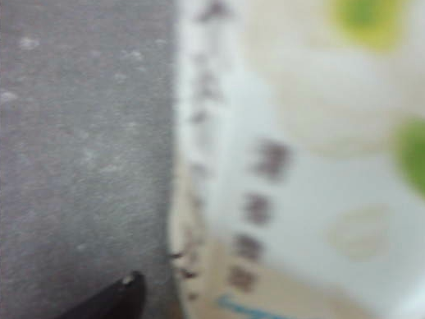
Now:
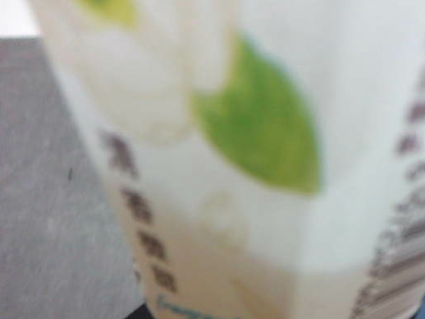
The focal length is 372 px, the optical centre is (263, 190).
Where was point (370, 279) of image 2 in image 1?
moved
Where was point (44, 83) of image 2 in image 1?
out of view
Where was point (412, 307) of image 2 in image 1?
moved
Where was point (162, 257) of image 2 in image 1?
moved
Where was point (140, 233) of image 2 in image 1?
moved
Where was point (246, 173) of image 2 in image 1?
moved
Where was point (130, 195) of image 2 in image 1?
moved
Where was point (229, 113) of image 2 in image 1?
moved
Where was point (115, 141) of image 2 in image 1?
moved
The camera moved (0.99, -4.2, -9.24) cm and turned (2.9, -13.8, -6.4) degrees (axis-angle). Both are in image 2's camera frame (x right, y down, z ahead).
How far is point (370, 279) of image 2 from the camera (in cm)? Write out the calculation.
In image 1: it moved, so can't triangulate
Estimated depth ≈ 5.5 cm
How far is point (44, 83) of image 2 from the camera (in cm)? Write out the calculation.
In image 1: out of view, so can't triangulate
Estimated depth ≈ 45.8 cm
